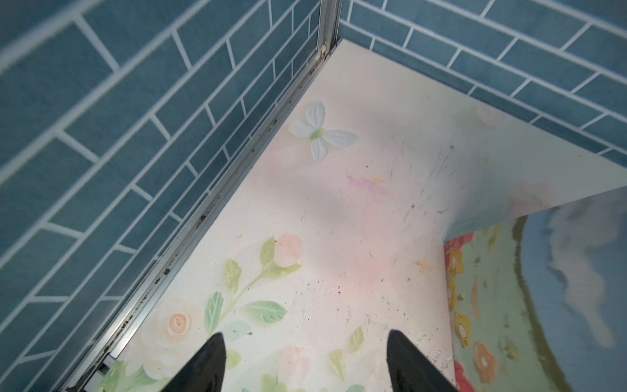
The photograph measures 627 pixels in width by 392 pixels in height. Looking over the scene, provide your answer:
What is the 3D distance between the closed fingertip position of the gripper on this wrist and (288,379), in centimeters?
22.1

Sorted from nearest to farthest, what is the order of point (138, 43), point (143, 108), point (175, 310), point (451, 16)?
point (138, 43) → point (143, 108) → point (175, 310) → point (451, 16)

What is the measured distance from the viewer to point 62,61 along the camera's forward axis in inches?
5.92

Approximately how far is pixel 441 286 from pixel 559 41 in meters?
0.387

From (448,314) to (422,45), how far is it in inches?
17.71

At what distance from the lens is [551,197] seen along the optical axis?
360 mm

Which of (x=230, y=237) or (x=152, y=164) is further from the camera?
(x=230, y=237)

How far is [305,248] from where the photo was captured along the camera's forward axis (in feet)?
1.048

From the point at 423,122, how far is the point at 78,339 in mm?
600

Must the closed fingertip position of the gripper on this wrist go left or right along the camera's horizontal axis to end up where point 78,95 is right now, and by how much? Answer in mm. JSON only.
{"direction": "left", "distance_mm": 169}

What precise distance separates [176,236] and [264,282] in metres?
0.167

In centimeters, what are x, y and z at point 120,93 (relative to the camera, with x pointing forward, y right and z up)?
(19.1, -16.0, 9.8)

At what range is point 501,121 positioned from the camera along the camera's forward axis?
40.5 cm

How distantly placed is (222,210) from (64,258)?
169 millimetres

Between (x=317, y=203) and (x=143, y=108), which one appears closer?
(x=143, y=108)

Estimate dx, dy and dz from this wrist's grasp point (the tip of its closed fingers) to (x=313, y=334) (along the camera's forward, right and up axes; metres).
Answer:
(0.190, 0.012, -0.093)

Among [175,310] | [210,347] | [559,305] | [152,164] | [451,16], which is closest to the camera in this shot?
[210,347]

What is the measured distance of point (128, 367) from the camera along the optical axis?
10.54 inches

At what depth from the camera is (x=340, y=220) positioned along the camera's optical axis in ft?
1.096

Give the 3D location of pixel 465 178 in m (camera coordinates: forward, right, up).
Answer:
(0.364, 0.267, 0.055)

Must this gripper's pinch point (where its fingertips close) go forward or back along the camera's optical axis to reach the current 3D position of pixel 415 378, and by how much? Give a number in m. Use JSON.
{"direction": "back", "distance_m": 0.026}

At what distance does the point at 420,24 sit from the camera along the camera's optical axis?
40.3 cm

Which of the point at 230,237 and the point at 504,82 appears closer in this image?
the point at 230,237

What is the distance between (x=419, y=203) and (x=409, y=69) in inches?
11.91

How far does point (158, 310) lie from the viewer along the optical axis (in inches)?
11.38

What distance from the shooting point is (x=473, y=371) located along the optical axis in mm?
240

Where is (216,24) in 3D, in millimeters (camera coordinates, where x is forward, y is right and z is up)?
(246, -99, 198)
